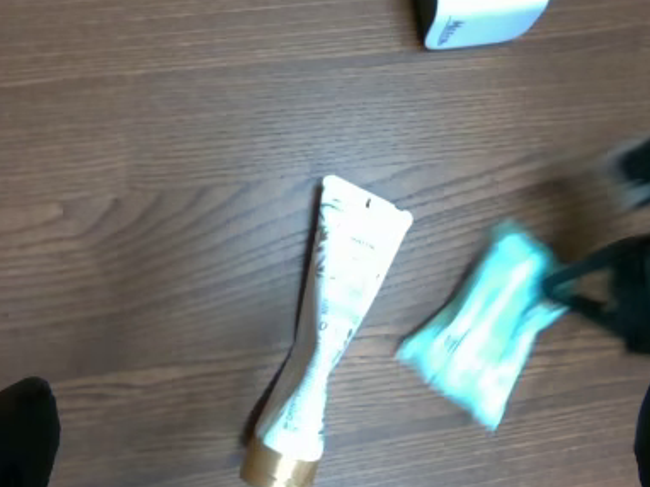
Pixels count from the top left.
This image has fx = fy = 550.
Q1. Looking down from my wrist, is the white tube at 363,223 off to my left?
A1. nope

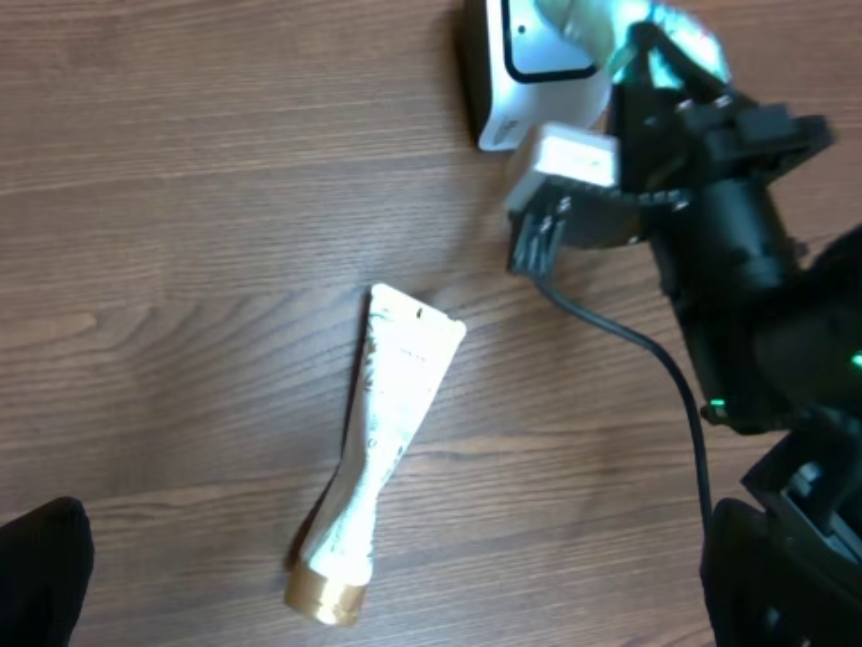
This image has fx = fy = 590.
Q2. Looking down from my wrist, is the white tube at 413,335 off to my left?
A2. nope

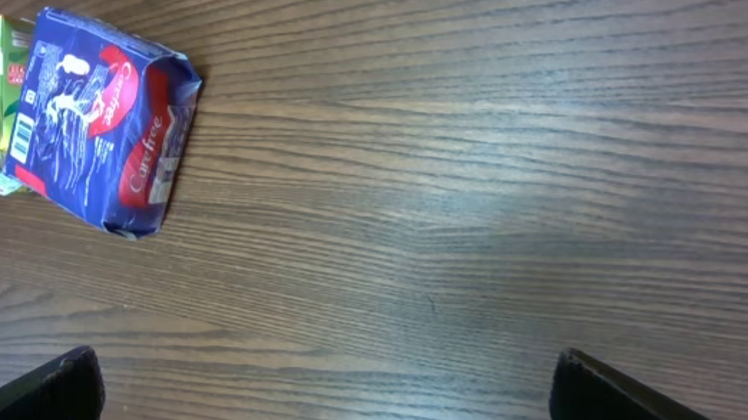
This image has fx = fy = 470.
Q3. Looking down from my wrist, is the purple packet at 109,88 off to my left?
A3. yep

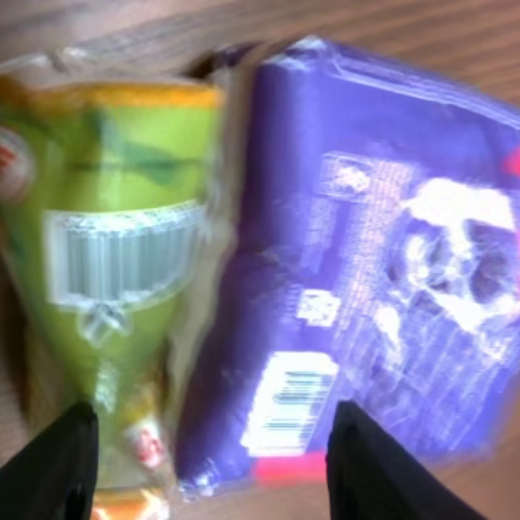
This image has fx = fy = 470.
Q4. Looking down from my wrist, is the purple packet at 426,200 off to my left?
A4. nope

